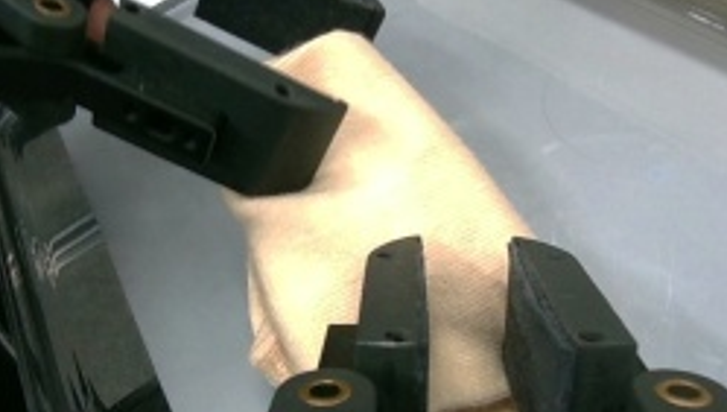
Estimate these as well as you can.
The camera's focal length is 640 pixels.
Compute the depth of the point at (199, 118) in camera coordinates.
Answer: 10.9 cm.
Which of the point at (635, 284) and the point at (337, 24) is at the front, depth-wise?
Answer: The point at (635, 284) is nearer.
What depth does the camera see the point at (340, 51) at?
Answer: 12.7 cm, roughly.
Looking at this photo, what's the depth of the point at (345, 194)?
Answer: Depth: 11.1 cm.
